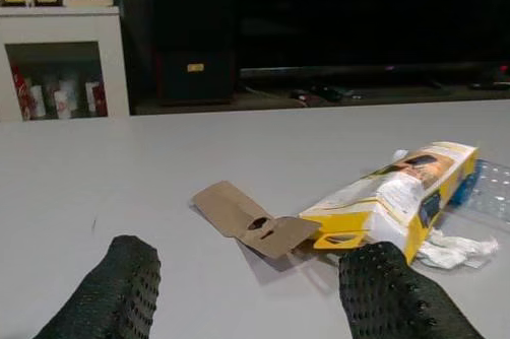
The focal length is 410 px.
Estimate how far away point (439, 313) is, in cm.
7.0
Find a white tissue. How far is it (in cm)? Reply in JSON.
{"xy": [441, 251], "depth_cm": 34.7}
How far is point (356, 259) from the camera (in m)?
0.096
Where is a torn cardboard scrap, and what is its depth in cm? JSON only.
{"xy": [236, 215], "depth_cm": 40.4}
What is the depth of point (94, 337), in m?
0.064
